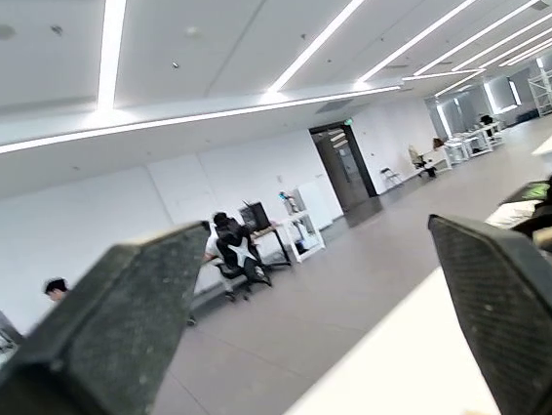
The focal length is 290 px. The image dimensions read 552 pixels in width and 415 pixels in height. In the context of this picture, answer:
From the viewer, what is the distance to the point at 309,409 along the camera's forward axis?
0.472 meters

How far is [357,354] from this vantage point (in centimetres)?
55.1

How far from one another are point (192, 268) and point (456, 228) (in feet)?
0.240

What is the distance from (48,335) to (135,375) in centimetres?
1.9

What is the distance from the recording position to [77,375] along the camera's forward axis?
0.051 m

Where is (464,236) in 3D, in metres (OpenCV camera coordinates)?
(0.047, 0.007, 0.071)

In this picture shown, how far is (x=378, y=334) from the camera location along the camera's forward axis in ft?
1.921

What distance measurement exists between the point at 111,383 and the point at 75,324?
14 mm

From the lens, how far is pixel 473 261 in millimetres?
67

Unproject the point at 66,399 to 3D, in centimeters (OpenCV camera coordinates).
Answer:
(-3.4, 3.1, 5.0)

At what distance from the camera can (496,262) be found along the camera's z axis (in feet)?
0.193

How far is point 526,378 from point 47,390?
8.3cm

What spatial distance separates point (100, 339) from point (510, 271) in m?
0.078

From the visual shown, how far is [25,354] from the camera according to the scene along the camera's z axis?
48 millimetres

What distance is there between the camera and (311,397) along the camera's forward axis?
495 mm

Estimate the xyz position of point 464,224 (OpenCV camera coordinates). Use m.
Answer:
(0.049, 0.004, 0.073)

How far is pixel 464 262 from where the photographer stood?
0.236 feet

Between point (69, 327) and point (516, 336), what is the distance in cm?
8.2
